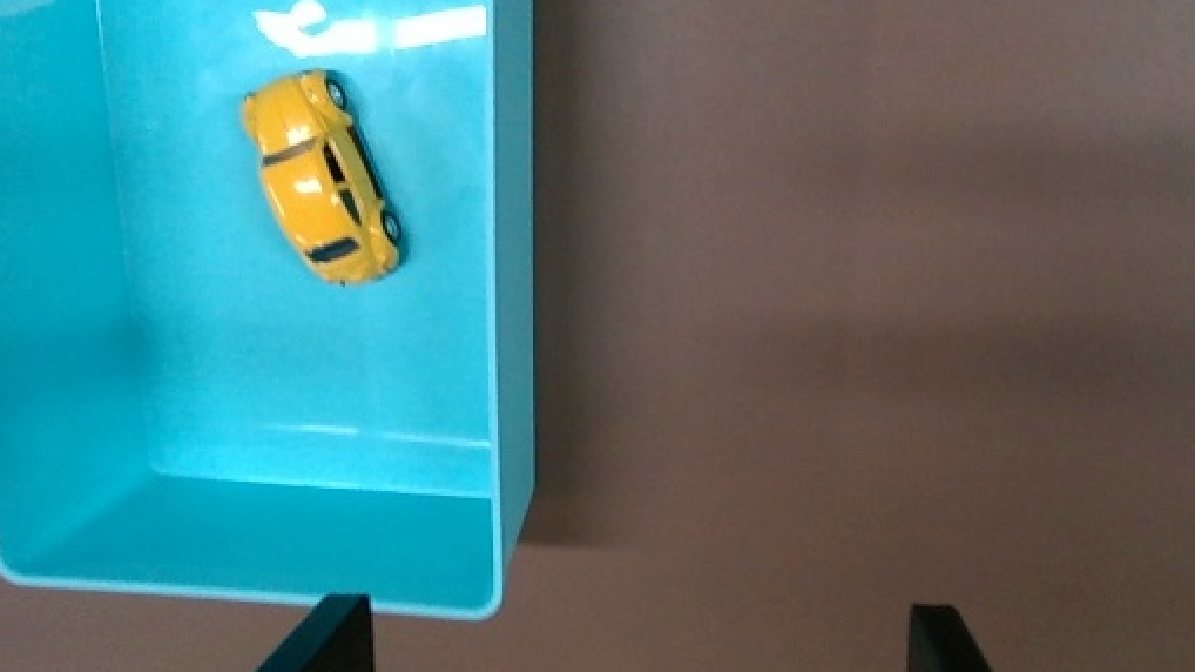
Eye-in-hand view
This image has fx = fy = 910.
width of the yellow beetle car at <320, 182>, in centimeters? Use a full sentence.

The physical width of the yellow beetle car at <320, 182> comes out to 4.9 centimeters.

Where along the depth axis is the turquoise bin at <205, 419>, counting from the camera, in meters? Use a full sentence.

Relative to the camera, the turquoise bin at <205, 419> sits at a depth of 0.505 meters.

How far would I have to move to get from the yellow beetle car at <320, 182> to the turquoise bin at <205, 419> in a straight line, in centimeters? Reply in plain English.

Straight-line distance, the yellow beetle car at <320, 182> to the turquoise bin at <205, 419>: 17.1 centimeters.

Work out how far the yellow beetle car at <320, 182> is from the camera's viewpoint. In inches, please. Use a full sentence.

The yellow beetle car at <320, 182> appears at a camera distance of 17.0 inches.

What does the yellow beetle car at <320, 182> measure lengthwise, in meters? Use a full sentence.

The true length of the yellow beetle car at <320, 182>, not its pixel size, is 0.104 meters.

